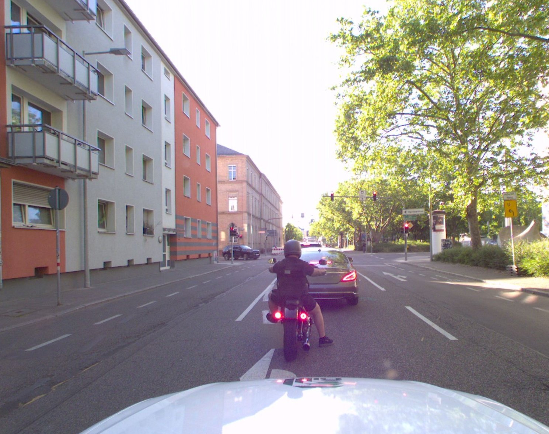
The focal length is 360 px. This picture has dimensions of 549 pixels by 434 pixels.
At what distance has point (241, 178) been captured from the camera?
4985 centimetres

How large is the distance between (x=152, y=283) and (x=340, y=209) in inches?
2282

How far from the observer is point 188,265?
2523 centimetres

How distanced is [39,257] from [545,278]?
1726 cm

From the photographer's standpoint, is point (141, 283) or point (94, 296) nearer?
point (94, 296)

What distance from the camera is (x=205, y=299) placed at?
35.3 ft

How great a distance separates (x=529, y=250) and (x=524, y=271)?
0.93 meters

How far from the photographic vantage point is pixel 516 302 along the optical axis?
8352 mm

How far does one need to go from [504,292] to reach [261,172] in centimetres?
5240

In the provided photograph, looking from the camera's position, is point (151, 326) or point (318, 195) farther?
point (318, 195)

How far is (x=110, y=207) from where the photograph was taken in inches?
638

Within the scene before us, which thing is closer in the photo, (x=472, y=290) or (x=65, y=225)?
(x=472, y=290)

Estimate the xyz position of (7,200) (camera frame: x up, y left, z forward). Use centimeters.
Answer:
(40, 737, 1080)

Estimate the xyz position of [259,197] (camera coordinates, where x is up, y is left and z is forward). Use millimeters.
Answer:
(3160, 2160, 60906)

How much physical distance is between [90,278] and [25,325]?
6.56 metres

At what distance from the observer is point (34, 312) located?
9309 millimetres

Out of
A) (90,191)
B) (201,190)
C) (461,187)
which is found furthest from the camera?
(201,190)

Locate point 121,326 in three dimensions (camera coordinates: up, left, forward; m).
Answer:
(-2.18, 3.03, 7.37)

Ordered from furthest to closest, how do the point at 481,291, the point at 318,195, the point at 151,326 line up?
1. the point at 318,195
2. the point at 481,291
3. the point at 151,326

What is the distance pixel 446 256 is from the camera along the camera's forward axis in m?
22.6

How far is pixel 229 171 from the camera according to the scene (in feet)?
165

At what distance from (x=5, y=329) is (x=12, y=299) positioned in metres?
3.69

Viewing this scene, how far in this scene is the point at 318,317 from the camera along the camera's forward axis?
17.6 ft
